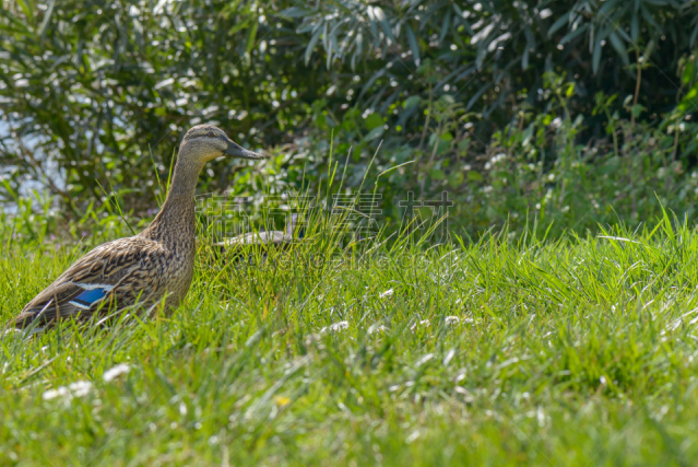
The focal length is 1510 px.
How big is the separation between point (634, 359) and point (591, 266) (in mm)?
2255

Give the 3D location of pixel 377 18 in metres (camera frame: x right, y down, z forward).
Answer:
(0.20, -1.55, 10.90)

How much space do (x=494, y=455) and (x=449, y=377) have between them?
3.28 ft

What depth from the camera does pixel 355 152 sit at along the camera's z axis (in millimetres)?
10510

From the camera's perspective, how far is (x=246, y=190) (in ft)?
38.5

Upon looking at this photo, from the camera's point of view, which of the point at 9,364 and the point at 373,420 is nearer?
the point at 373,420

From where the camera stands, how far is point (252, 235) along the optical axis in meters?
7.38

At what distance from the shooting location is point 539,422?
397 cm

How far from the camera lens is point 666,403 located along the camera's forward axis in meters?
4.18

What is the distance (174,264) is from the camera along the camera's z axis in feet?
22.1

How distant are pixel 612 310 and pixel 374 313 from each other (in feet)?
3.35

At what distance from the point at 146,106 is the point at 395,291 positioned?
8.14 metres

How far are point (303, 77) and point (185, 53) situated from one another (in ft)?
3.66

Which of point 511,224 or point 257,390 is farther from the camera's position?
point 511,224

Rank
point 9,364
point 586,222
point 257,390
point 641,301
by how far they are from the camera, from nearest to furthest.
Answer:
point 257,390 < point 9,364 < point 641,301 < point 586,222

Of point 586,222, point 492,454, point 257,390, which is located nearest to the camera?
point 492,454

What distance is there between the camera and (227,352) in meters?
5.17

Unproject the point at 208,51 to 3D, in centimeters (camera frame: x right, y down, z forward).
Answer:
(-127, -163, 1357)

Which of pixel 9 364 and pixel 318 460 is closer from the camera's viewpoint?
pixel 318 460

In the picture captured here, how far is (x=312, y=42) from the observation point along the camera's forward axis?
36.1 feet

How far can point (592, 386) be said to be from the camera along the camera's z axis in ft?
14.9

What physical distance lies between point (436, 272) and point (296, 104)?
710 cm

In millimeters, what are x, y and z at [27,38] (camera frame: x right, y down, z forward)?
(-2929, -1773, 13740)
